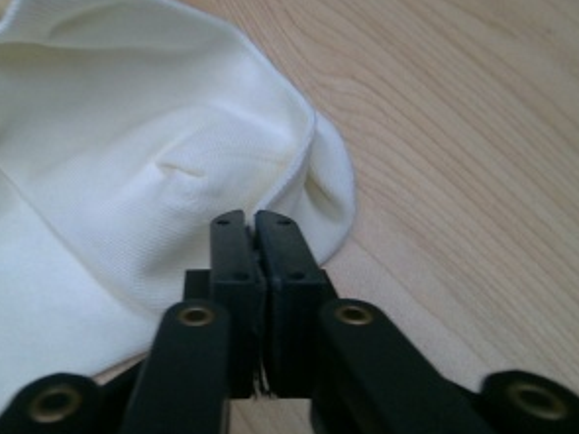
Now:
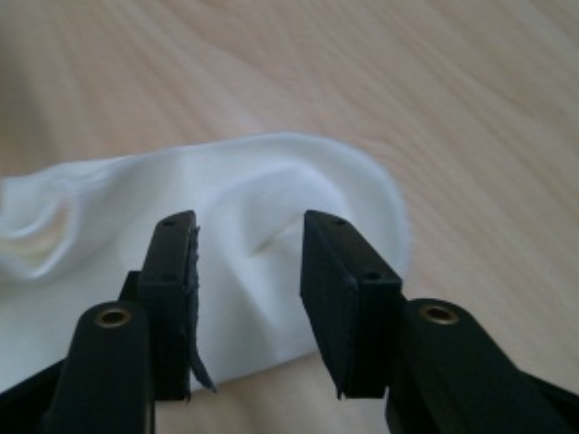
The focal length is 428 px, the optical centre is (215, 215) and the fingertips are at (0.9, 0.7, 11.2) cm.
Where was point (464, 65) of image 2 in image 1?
out of view
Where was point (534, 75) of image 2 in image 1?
out of view
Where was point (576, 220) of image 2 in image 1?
[572, 147]
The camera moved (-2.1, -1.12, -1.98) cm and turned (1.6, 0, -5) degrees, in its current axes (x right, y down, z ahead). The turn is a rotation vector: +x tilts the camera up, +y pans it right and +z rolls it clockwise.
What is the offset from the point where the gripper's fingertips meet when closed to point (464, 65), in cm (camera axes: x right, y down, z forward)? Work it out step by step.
Same point in image 1: out of view, so can't triangulate
Depth by eye ≈ 20.5 cm
Right of the camera = (x - centre x) × depth / focal length = (464 - 215) × 20.5 / 428 = 11.9 cm
Down from the camera = (y - centre y) × depth / focal length = (65 - 215) × 20.5 / 428 = -7.2 cm
Offset = (right, down, depth) - fingertips = (11.9, -7.2, 20.5) - (0.9, 0.7, 11.2) = (11.0, -7.9, 9.3) cm
Would the fingertips close on that exact spot? no
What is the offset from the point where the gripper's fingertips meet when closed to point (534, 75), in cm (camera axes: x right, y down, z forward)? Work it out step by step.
Same point in image 1: out of view, so can't triangulate
Depth by eye ≈ 20.5 cm
Right of the camera ≈ 15.5 cm
Down from the camera ≈ -6.8 cm
Offset = (right, down, depth) - fingertips = (15.5, -6.8, 20.5) - (0.9, 0.7, 11.2) = (14.6, -7.5, 9.3) cm
Would the fingertips close on that exact spot? no
